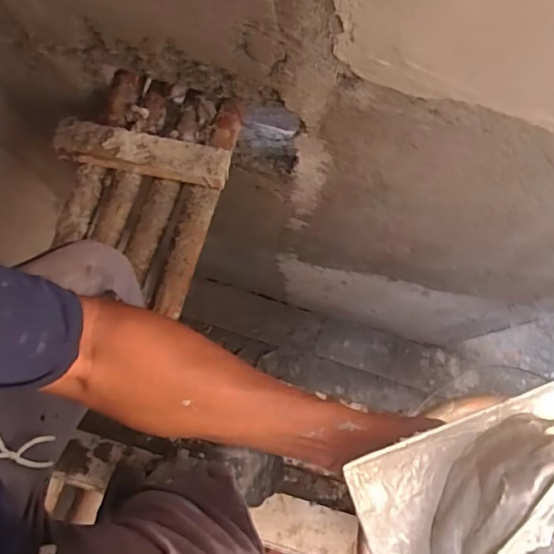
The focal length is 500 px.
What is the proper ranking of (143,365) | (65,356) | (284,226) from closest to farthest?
(65,356) < (143,365) < (284,226)

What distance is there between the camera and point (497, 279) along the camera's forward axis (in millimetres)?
1170

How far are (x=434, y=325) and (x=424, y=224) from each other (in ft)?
2.723

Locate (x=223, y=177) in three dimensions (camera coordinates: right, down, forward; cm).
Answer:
(-8.3, -15.4, 77.9)

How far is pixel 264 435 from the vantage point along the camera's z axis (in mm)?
401

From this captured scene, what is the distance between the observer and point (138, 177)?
0.805 metres

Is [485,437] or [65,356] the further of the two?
[485,437]

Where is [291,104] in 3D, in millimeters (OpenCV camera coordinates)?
(21, -248, 724)

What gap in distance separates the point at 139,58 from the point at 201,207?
0.229 meters

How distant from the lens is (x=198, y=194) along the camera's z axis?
80.2 cm

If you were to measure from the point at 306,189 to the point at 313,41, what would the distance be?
0.421 metres

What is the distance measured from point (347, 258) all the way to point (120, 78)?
2.477 feet

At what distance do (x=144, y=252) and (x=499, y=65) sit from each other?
548 mm

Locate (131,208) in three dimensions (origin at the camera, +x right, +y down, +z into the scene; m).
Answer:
(-0.232, -0.109, 0.805)

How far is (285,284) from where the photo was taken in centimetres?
184.1

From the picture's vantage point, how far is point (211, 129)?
813 mm

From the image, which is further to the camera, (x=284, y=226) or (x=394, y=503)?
(x=284, y=226)

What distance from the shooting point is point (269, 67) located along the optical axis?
0.656 metres

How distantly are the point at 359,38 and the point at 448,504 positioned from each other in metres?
0.476

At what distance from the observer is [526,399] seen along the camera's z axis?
39.7 centimetres

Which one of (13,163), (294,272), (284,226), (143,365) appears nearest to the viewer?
(143,365)

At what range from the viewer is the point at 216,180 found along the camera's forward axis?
776mm

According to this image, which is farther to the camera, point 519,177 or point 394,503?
point 519,177
